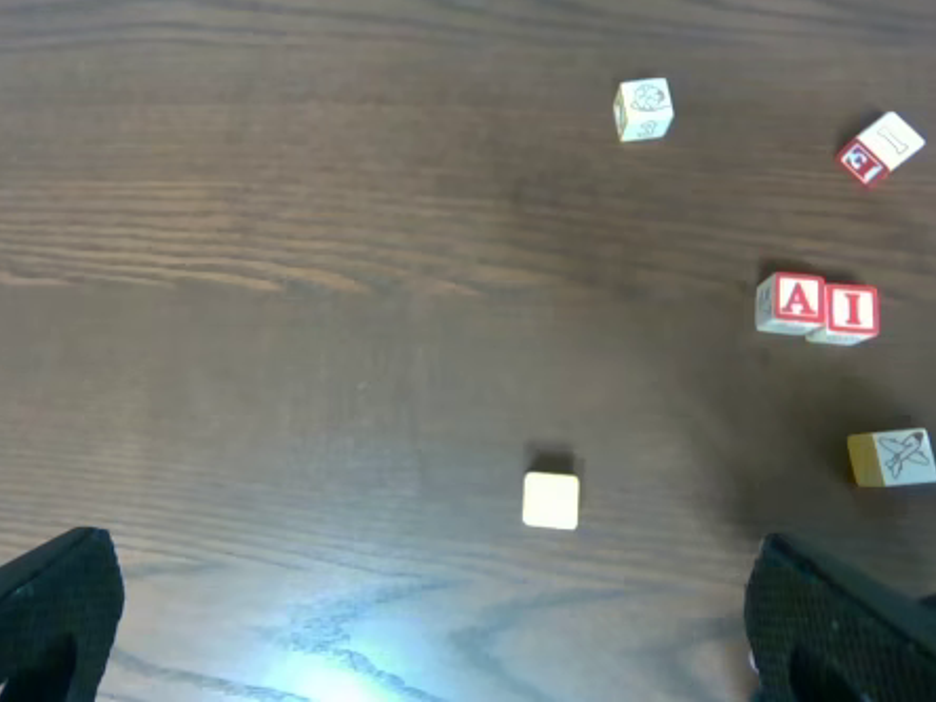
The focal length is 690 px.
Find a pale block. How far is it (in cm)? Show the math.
Location: (551, 488)
Edges: (523, 500), (578, 500)
Size in the image = 578 − 523 = 55 px
Real size ≈ 3.1 cm
Depth = focal length × real size ÷ size in the image = 690 × 3.1 ÷ 55 = 38.9 cm
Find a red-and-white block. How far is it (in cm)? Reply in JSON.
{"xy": [882, 146], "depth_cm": 42.6}
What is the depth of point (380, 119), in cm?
49.5
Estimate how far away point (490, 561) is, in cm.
41.7
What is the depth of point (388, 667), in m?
0.408
